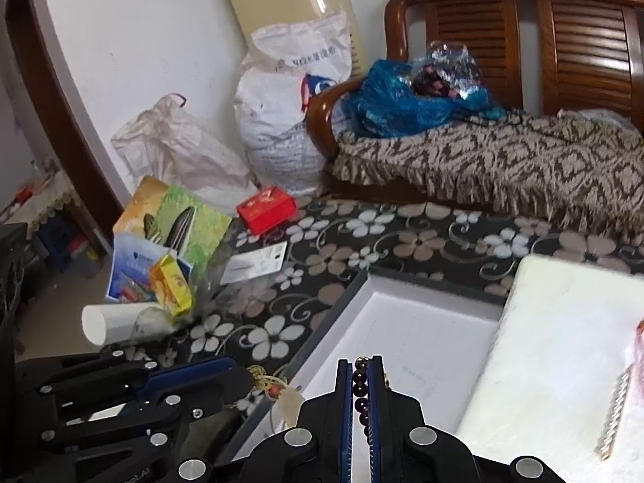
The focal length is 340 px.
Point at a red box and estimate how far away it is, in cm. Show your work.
Position in the image: (270, 206)
Edge pixels: (245, 222), (289, 195)
Size in pixels = √((289 - 245)² + (222 - 195)²) = 52 px
Physical size ≈ 9.1 cm
Distance = focal length × physical size / size in pixels = 340 × 9.1 / 52 = 59.5 cm
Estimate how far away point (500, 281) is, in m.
0.378
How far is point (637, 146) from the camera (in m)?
0.742
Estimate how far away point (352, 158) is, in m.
0.985
